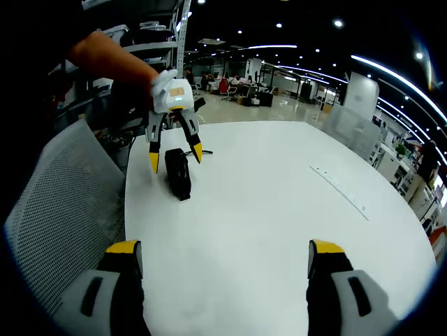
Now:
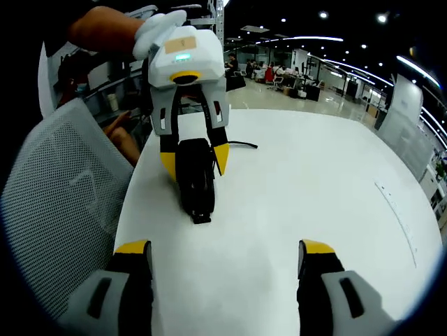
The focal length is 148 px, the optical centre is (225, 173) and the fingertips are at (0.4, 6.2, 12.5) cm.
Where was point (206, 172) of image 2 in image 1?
[185, 164]
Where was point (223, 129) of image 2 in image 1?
[196, 134]
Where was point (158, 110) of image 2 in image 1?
[151, 126]
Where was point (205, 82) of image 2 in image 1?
[185, 109]
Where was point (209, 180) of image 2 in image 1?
[187, 171]
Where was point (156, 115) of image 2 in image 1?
[149, 129]
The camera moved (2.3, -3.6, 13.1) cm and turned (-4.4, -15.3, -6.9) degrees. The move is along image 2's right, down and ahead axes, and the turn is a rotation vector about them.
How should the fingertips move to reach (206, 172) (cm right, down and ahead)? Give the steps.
Match in image 1: (185, 164)
Lens distortion: too large to triangulate
Depth by eye ≈ 17.2 cm
Right of the camera = (x − centre x) × depth / focal length = (206 − 225) × 17.2 / 148 = -2.2 cm
Down from the camera = (y − centre y) × depth / focal length = (172 − 173) × 17.2 / 148 = -0.1 cm
From the fingertips = (right, down, depth) − fingertips = (-2.2, -0.1, 17.2) − (0.4, 6.2, 12.5) = (-2.6, -6.3, 4.7) cm
Between the fingers? no
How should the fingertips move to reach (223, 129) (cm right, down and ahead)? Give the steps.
Match in image 1: (196, 134)
Lens distortion: too large to triangulate
Depth by eye ≈ 17.7 cm
Right of the camera ≈ -0.3 cm
Down from the camera ≈ -5.5 cm
From the fingertips = (right, down, depth) − fingertips = (-0.3, -5.5, 17.7) − (0.4, 6.2, 12.5) = (-0.7, -11.7, 5.2) cm
Between the fingers? no
